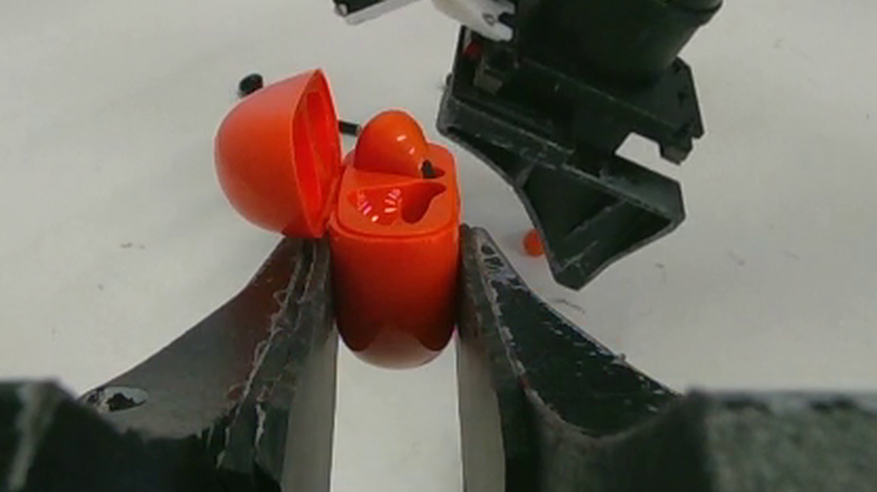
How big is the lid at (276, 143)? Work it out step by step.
True size ≈ 2.5 cm
Edge pixels: (272, 84), (284, 235)
Apparent size = √((284 - 272)² + (235 - 84)²) = 151 px
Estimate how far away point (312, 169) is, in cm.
13.0
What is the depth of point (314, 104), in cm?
14.4
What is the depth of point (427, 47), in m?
0.556
